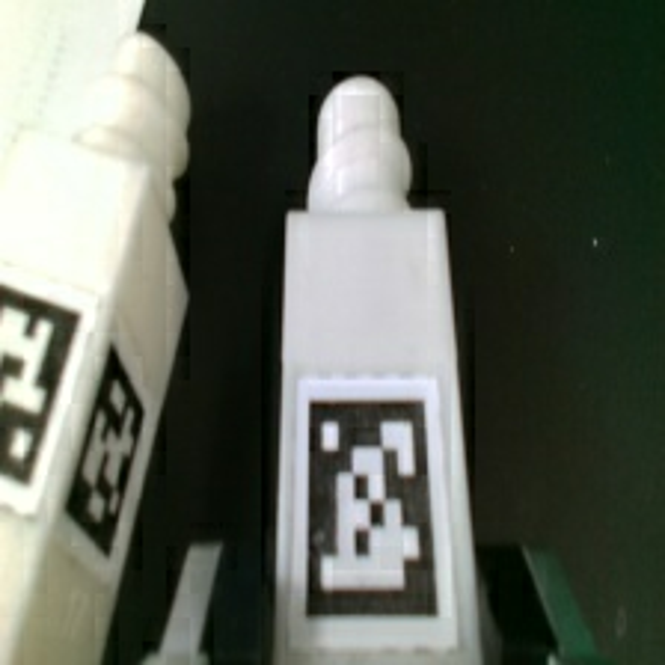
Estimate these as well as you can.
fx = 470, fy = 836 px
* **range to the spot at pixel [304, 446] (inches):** 3.0
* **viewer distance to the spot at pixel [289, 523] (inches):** 2.9
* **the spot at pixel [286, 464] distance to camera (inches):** 3.0
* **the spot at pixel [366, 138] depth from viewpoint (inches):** 3.4
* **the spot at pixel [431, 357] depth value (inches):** 3.2
